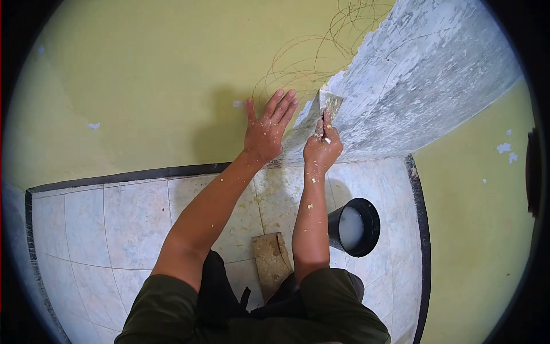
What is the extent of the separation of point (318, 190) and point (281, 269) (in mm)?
515

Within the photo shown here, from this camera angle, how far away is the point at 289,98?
34.8 cm

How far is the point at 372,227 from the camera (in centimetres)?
65.5

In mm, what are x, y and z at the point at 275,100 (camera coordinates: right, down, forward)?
(8, -150, 343)

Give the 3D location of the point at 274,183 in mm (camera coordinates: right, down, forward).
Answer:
(15, 52, 815)

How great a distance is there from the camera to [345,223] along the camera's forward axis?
27.23 inches

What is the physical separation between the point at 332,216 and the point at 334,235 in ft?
0.25

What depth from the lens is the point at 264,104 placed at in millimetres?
372

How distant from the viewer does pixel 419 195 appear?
99.9cm

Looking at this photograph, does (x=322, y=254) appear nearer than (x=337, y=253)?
Yes

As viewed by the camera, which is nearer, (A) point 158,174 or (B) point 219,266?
(B) point 219,266

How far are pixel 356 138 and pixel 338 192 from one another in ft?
1.12

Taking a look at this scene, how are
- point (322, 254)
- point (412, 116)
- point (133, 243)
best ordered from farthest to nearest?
point (133, 243) → point (412, 116) → point (322, 254)

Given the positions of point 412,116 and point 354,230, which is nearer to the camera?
point 412,116

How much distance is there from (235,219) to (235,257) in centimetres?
16.6

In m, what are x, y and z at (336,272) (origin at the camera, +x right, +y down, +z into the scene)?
(0.143, 0.218, 0.322)

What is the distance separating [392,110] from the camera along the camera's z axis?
1.487ft

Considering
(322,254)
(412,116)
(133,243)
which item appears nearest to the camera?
(322,254)

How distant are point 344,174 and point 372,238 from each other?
0.41m

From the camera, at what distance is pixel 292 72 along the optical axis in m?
0.29

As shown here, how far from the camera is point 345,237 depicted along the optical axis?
0.68m

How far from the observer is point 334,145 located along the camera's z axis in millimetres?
343

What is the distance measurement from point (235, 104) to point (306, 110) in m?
0.18
